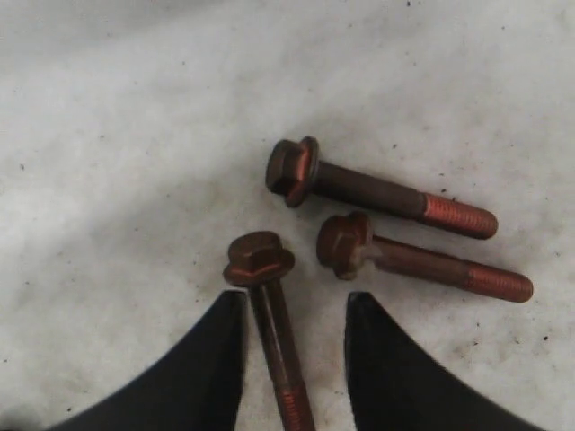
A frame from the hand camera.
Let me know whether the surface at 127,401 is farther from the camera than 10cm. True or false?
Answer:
false
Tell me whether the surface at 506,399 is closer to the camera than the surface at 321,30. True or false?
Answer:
false
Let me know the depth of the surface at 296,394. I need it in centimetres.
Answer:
13.5cm
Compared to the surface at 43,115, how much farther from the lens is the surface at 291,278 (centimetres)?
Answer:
2.0cm
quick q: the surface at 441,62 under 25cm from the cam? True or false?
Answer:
true
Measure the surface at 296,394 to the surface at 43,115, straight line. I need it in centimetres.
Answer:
10.6cm
